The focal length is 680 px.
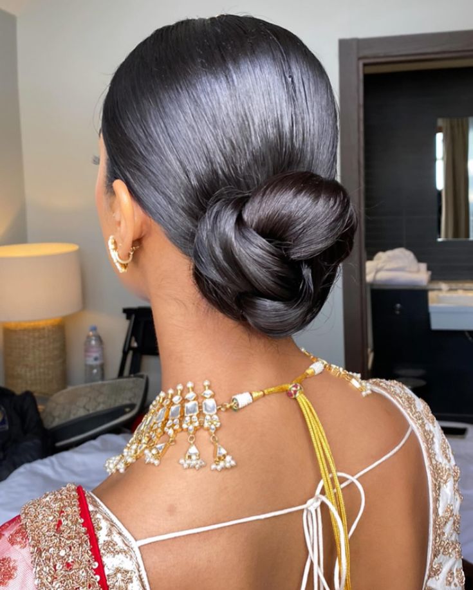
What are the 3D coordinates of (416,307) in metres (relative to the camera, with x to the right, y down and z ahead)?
(1.07, 0.07, 4.07)

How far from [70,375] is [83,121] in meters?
1.18

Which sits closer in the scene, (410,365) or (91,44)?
(91,44)

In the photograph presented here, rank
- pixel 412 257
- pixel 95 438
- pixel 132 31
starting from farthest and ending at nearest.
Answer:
1. pixel 412 257
2. pixel 132 31
3. pixel 95 438

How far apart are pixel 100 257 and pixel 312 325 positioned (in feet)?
3.32

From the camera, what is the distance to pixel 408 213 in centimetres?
418

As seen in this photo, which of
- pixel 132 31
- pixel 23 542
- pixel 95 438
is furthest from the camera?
pixel 132 31

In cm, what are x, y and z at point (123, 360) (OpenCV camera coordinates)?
(-51, 29, 304)

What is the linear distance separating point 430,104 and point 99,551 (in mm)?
4020

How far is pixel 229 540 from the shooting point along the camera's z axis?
1.81 feet

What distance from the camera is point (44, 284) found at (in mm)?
2613

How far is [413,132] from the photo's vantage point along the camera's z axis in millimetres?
4133

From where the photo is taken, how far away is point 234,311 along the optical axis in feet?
1.93

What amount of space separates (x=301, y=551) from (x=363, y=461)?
0.36 feet

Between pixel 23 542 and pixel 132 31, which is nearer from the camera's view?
pixel 23 542

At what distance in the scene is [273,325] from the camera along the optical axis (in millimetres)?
581

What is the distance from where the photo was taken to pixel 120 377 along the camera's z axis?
9.09 ft

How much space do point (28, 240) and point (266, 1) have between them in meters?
1.49

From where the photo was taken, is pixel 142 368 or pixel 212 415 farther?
pixel 142 368

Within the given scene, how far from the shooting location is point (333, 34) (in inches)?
109

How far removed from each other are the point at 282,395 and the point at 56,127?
2.69 m

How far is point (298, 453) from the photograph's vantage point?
0.62 metres

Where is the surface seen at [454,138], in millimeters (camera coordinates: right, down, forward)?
(1303, -938, 4066)
